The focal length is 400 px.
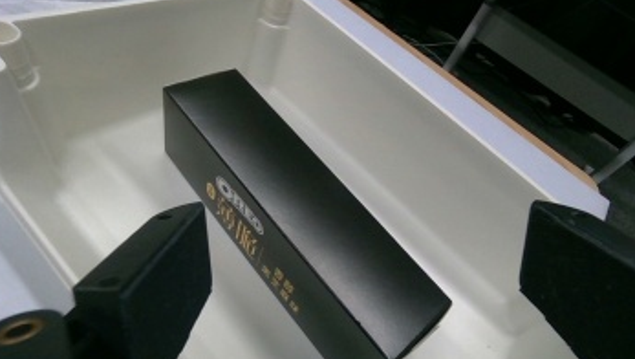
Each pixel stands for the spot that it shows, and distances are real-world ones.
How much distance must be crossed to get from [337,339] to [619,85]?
6.219ft

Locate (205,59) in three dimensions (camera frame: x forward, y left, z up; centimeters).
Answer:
(28.7, 7.9, 8.5)

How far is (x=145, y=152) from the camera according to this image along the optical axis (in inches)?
10.22

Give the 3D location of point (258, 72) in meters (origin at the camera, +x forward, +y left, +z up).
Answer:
(0.327, 0.047, 0.087)

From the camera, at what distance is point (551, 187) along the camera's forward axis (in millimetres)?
387

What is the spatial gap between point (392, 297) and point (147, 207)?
0.15 meters

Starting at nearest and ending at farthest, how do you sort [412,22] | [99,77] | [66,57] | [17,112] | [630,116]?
[17,112], [66,57], [99,77], [630,116], [412,22]

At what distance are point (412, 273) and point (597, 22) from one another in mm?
1943

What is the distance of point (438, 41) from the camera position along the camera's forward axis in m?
2.07

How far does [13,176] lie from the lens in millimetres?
195

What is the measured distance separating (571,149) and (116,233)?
2.21 metres

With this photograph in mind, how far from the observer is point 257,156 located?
211 mm

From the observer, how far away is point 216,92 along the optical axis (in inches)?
9.17

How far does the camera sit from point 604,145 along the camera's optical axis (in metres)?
2.05

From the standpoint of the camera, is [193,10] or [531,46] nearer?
[193,10]

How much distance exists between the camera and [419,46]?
1.98 m

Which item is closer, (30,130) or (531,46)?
(30,130)

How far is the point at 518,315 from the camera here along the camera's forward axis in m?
0.26

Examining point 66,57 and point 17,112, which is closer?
point 17,112

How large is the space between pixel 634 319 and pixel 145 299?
0.08 meters

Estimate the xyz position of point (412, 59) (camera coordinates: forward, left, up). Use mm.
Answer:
(463, -111, 139)

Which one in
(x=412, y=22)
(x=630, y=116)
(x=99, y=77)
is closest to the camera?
(x=99, y=77)

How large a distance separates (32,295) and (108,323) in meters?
0.17
